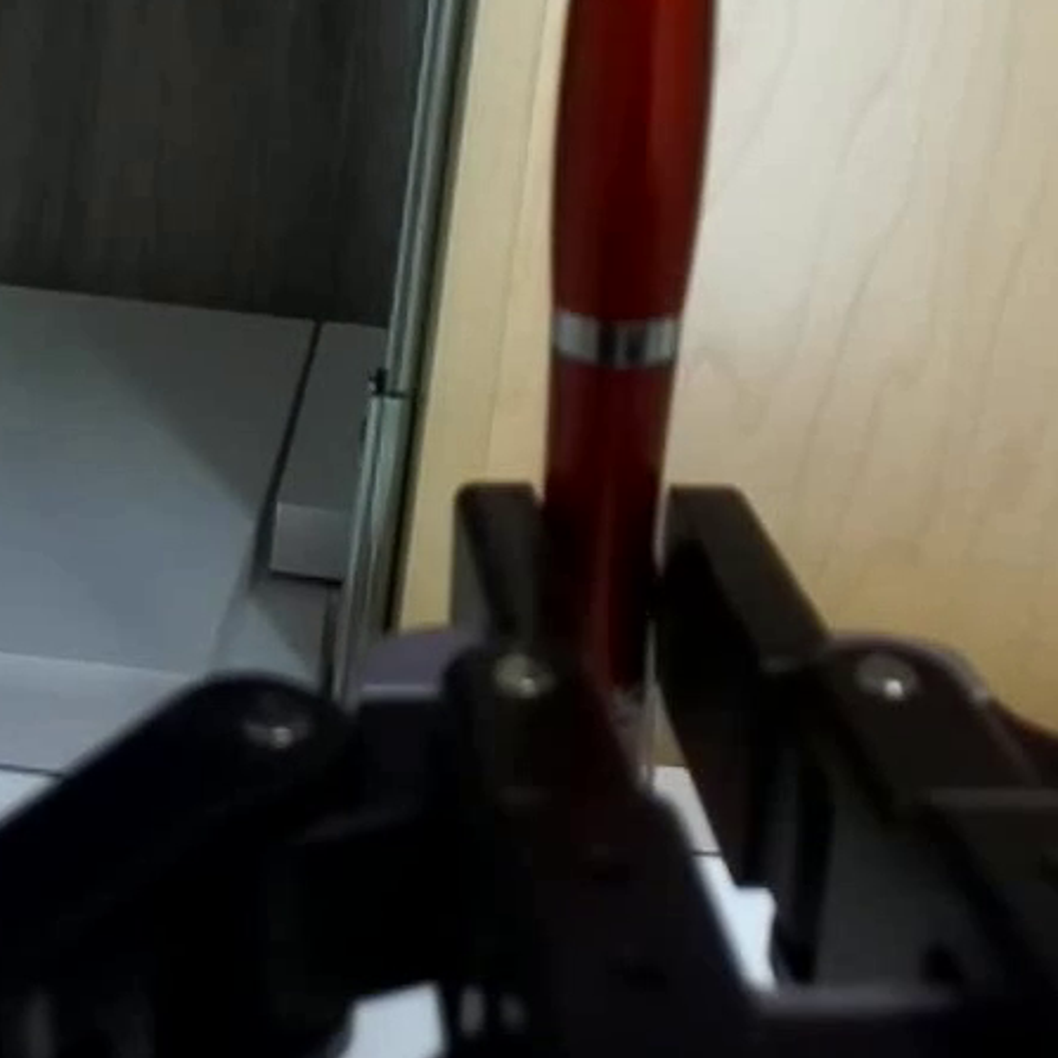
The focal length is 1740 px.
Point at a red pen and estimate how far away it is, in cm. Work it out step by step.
Position in the image: (630, 155)
Opposite edges: (554, 192), (696, 206)
Apparent size = √((696 − 554)² + (206 − 192)²) = 143 px
Physical size ≈ 1.2 cm
Distance = focal length × physical size ÷ apparent size = 1740 × 1.2 ÷ 143 = 14.6 cm
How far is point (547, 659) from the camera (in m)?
0.130
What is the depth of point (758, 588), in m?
0.145
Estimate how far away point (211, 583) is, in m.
0.378
